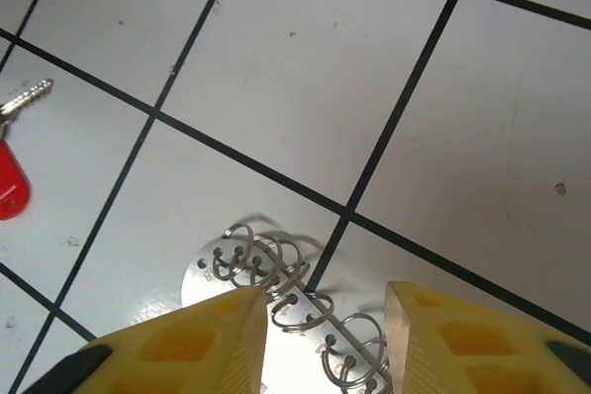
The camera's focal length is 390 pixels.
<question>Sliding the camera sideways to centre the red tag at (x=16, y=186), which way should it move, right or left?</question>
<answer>left</answer>
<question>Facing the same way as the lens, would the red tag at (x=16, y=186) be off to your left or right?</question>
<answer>left</answer>
